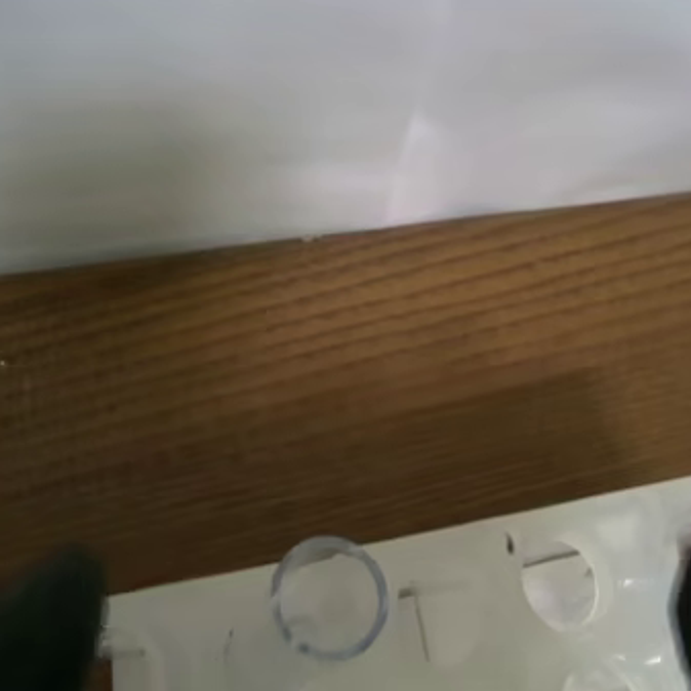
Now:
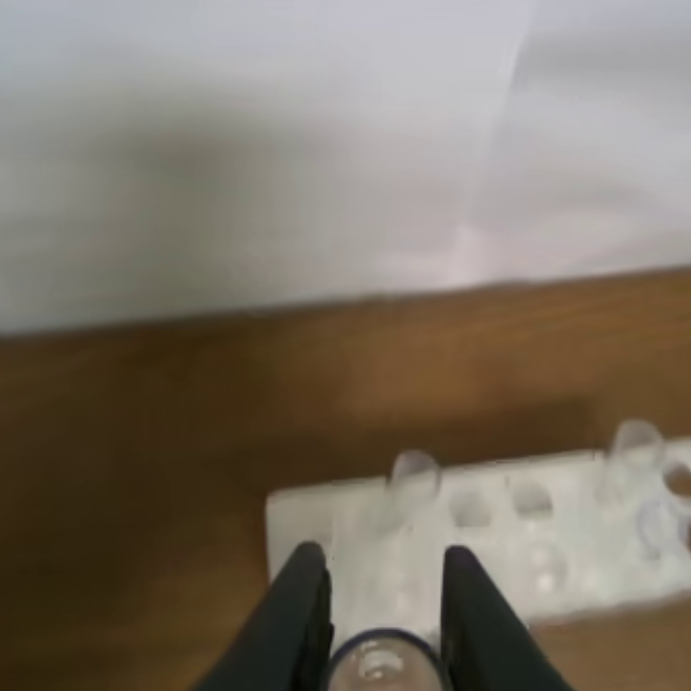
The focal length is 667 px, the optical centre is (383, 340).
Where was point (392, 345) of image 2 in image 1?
[309, 306]
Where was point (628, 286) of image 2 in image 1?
[637, 216]
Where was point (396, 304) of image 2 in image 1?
[315, 246]
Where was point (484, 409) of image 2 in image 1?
[449, 396]
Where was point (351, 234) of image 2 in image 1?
[233, 129]
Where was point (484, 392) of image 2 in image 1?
[448, 371]
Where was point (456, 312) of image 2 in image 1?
[402, 256]
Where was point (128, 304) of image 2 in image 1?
out of view
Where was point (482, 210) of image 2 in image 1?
[440, 89]
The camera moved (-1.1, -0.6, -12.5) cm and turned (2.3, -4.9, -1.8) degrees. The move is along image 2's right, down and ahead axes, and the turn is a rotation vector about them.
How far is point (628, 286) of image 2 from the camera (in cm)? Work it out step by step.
Same point in image 1: (637, 216)
Lens distortion: small
Corrected for the turn = (637, 216) rotated by (-2.3, 4.9, 1.8) degrees = (706, 249)
Disparity in x = 706 − 628 = 78 px
Pixels from centre = 706 − 383 = 323 px
Depth = (focal length × move right − pixels from centre × move ahead) / disparity = (667 × (-1.1) − 323 × (-12.5)) / 78 = (-733.7 − (-4037.5)) / 78 = 3303.8 / 78 = 42.4 cm
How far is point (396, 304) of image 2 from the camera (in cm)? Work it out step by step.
Same point in image 1: (315, 246)
Lens distortion: small
Corrected for the turn = (315, 246) rotated by (-2.3, 4.9, 1.8) degrees = (375, 272)
Disparity in y = 272 − 304 = -32 px
Pixels from centre = 272 − 340 = -68 px
Depth = (focal length × move down − pixels from centre × move ahead) / disparity = (667 × (-0.6) − (-68) × (-12.5)) / (-32) = (-400.2 − 850) / (-32) = -1250.2 / (-32) = 39.1 cm
